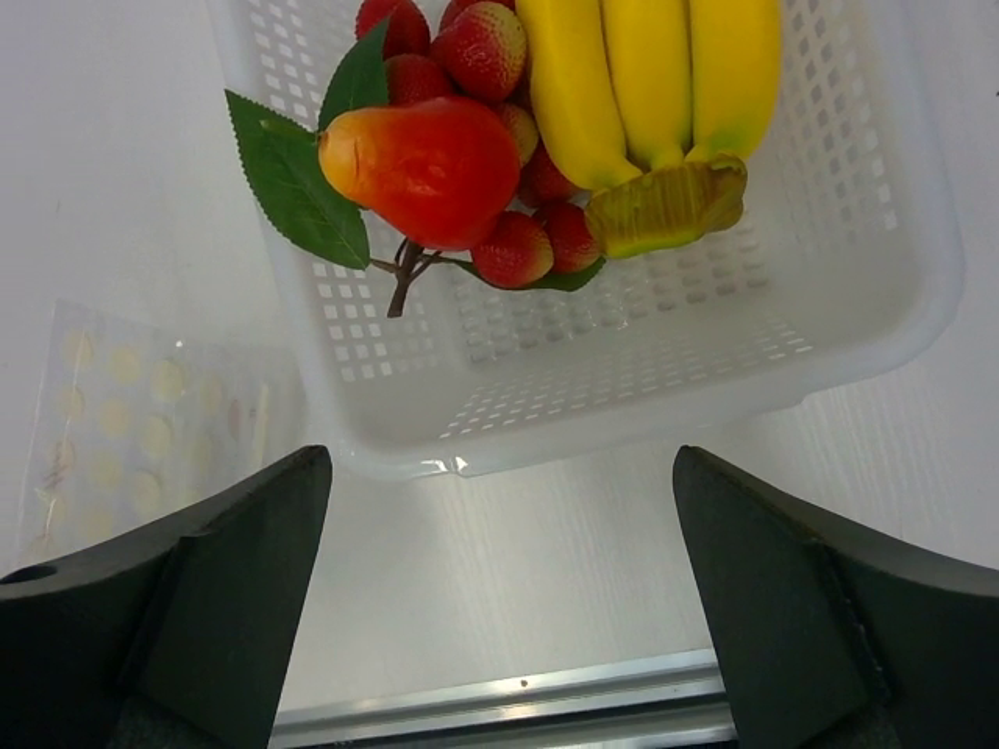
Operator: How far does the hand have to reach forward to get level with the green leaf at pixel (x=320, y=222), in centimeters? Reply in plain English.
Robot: For the fingertips to be even with the green leaf at pixel (x=320, y=222), the arm must advance 15.4 cm.
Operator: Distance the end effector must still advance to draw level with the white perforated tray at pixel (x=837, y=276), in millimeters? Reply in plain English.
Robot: Measured along the approach axis, the fingertips are short of the white perforated tray at pixel (x=837, y=276) by 124 mm.
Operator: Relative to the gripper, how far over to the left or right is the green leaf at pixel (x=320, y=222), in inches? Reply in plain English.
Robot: With respect to the gripper tips, the lateral displacement of the green leaf at pixel (x=320, y=222) is 3.2 in left.
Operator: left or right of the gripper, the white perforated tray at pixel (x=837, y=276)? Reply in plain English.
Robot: Aligning the TCP with the white perforated tray at pixel (x=837, y=276) requires a shift to the right.
